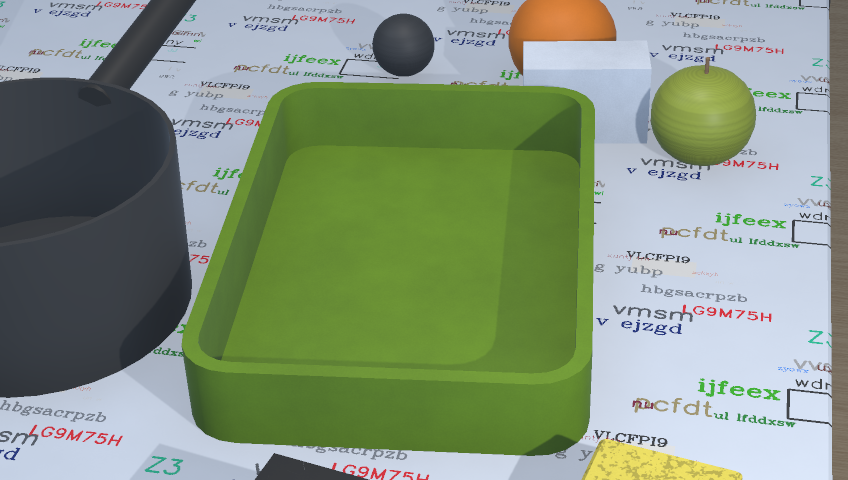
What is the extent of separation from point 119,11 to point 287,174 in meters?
0.284

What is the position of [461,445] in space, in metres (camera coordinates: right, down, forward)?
(0.018, 0.099, 0.731)

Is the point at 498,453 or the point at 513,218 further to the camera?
the point at 513,218

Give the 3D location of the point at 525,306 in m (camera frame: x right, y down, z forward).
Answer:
(0.055, 0.036, 0.823)

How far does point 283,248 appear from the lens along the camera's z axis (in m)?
0.876

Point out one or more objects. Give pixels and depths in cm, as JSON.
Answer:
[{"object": "tray", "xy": [404, 273], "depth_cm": 85.2}, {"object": "block", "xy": [598, 80], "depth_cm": 94.1}]

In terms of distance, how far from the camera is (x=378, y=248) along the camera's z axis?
34.36 inches

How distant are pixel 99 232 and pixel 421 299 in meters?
0.184

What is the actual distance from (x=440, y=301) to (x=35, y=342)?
8.49 inches

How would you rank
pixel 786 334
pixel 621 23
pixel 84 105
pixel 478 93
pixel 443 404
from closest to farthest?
pixel 443 404 < pixel 786 334 < pixel 84 105 < pixel 478 93 < pixel 621 23

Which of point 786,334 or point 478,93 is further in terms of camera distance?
point 478,93

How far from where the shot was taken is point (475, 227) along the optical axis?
88.7cm

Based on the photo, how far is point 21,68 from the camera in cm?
107.6

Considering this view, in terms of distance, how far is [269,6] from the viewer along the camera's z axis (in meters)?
1.146

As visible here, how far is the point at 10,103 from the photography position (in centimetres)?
86.4

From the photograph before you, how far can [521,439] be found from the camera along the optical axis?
725 mm

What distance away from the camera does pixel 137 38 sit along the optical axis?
2.900 feet

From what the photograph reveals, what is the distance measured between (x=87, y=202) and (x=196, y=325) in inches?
7.38
